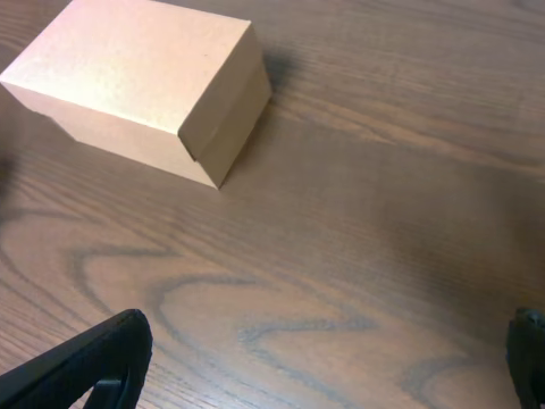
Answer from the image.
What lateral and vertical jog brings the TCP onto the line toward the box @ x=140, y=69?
0.159 m to the left, 0.045 m up
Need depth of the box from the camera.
Roughly 0.311 m
